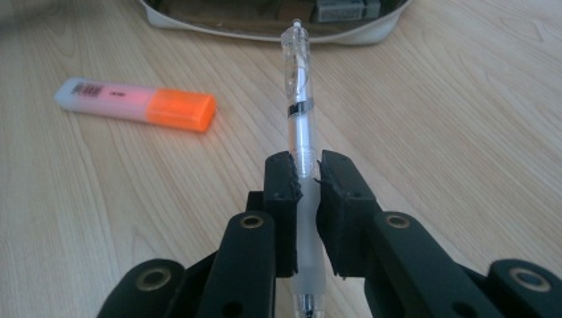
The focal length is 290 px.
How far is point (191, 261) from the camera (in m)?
0.149
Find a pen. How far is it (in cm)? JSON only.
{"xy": [309, 280], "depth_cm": 8.6}
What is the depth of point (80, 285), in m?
0.150
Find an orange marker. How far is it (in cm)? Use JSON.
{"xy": [174, 109], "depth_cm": 18.0}
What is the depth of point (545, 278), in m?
0.054
